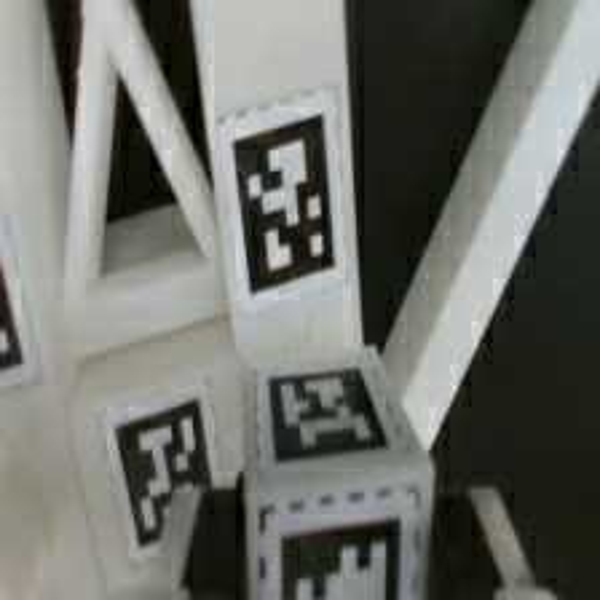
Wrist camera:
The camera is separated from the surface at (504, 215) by 0.18 m.
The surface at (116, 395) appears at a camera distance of 0.10 m.
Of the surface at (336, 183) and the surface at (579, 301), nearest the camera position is the surface at (336, 183).
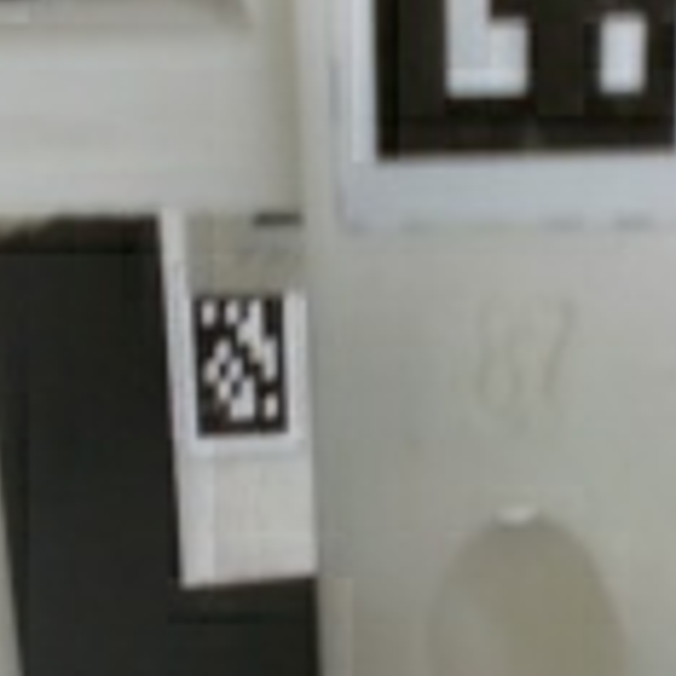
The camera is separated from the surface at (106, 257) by 0.24 m.
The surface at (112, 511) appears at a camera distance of 0.25 m.
